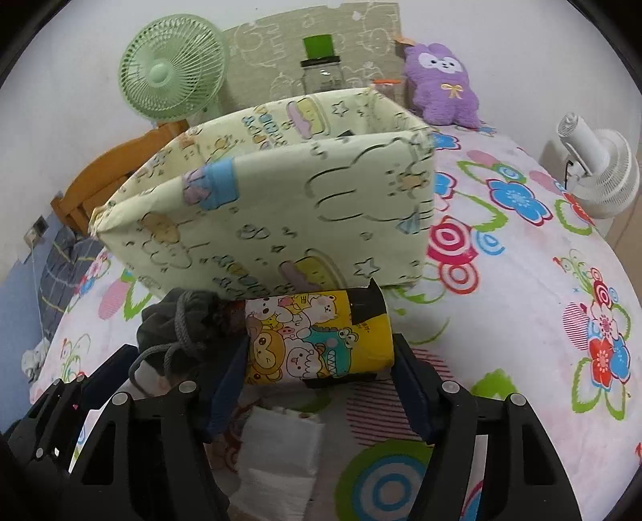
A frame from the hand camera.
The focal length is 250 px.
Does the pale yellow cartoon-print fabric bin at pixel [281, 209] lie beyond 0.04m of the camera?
Yes.
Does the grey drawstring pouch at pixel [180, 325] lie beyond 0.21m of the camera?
No.
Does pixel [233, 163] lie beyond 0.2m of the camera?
No.
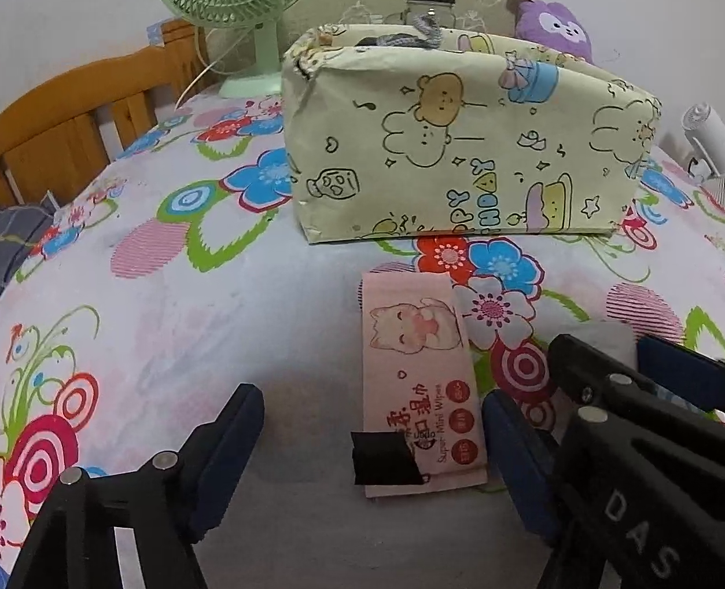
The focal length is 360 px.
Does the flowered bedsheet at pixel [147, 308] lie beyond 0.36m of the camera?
No.
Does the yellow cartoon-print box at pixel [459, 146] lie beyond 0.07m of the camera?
Yes.
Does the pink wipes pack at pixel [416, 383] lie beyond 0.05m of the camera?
Yes.
